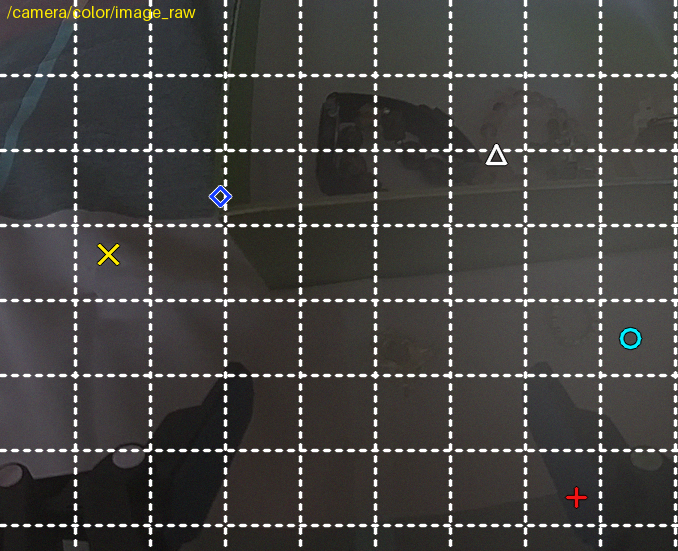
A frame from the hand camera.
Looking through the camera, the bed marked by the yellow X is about 0.180 metres away.
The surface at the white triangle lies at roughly 0.187 metres from the camera.
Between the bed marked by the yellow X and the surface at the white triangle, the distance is 0.178 metres.
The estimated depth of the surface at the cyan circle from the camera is 0.163 metres.
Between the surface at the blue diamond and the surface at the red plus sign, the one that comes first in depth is the surface at the red plus sign.
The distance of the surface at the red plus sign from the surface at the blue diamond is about 0.107 metres.
